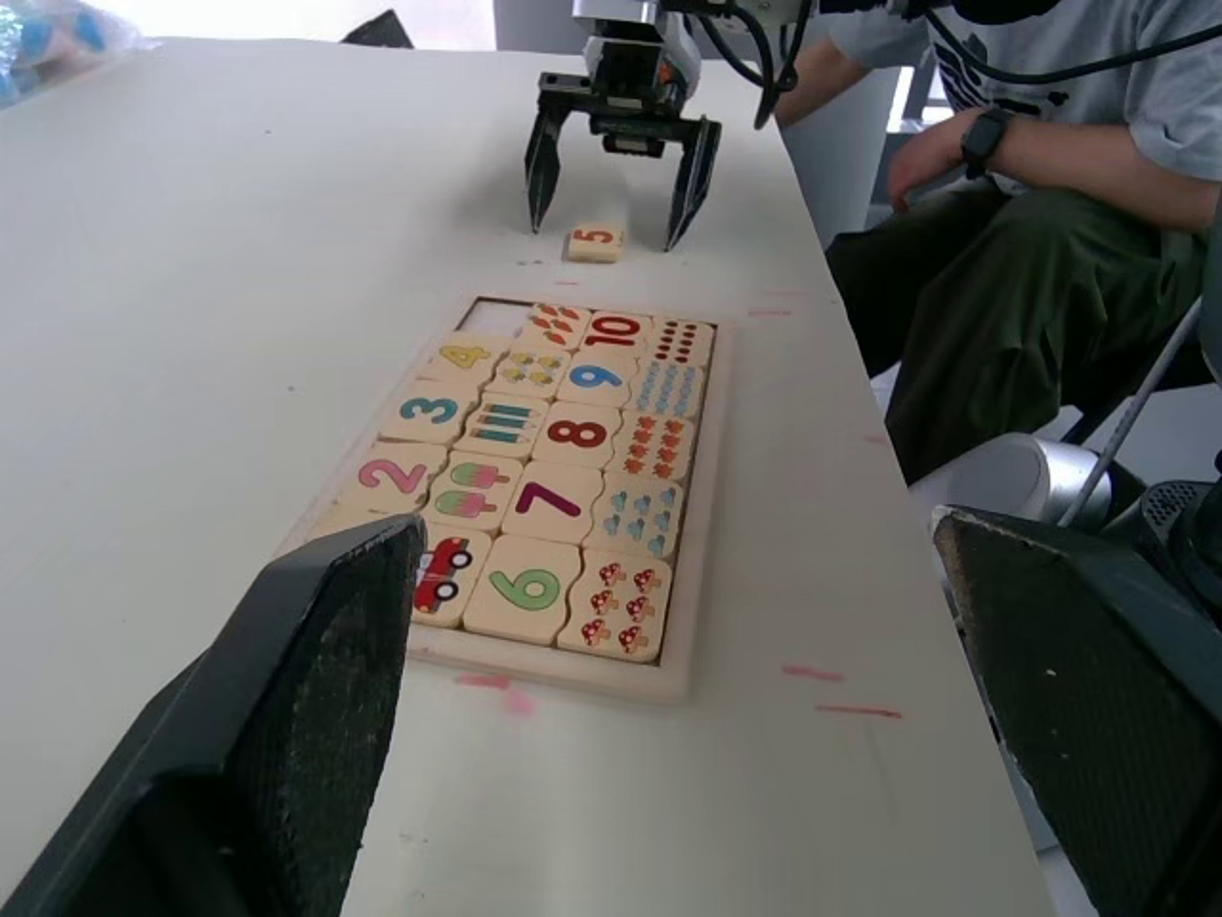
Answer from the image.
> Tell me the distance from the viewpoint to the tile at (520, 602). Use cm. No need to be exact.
22cm
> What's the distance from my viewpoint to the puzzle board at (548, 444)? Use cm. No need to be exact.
27cm
